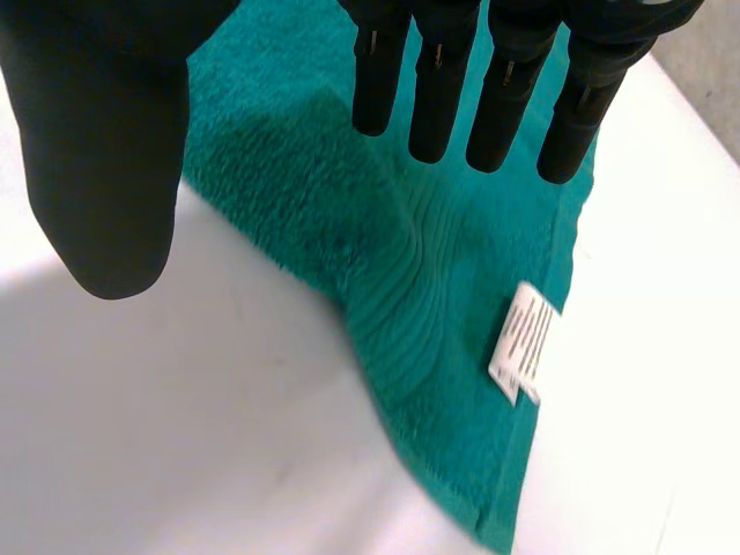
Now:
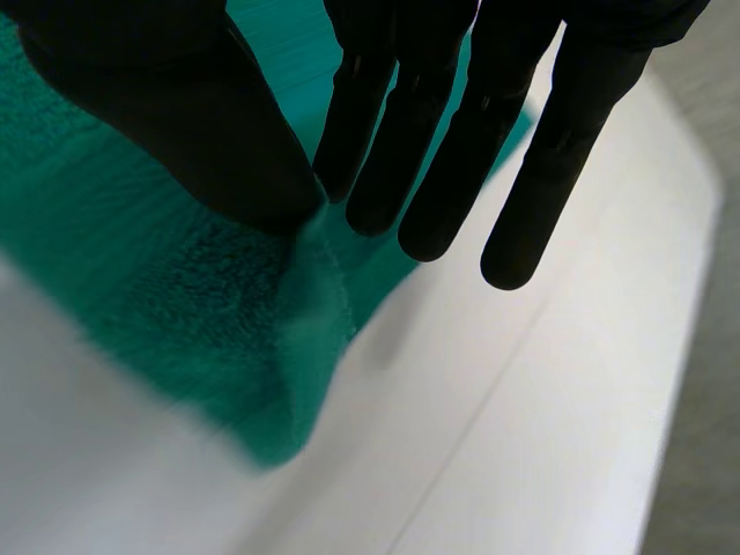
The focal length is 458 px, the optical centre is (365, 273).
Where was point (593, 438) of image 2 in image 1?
out of view
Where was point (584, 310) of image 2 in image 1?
[722, 481]
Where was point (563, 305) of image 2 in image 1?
[698, 478]
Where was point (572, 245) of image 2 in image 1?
[698, 391]
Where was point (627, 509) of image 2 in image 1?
out of view
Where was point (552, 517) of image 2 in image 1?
out of view
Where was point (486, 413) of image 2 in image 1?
out of view
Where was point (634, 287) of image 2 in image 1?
out of view
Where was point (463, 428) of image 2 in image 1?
out of view
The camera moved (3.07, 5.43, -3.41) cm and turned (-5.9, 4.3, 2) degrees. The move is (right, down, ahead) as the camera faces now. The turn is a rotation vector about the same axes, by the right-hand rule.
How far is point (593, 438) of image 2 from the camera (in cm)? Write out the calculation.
Same point in image 1: out of view, so can't triangulate
Depth ≈ 26.4 cm
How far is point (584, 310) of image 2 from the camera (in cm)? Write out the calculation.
Same point in image 1: (722, 481)
Lens distortion: small
With the camera's turn undone = (722, 481) rotated by (5.9, -4.3, -2) degrees = (663, 407)
Parallax in y = 407 - 310 = 97 px
Pixels from centre = 407 - 273 = 134 px
Depth = (focal length · move down - pixels from centre · move ahead) / parallax = (458 · 5.43 - 134 · (-3.41)) / 97 = (2486.94 - (-456.94)) / 97 = 2943.88 / 97 = 30.3 cm
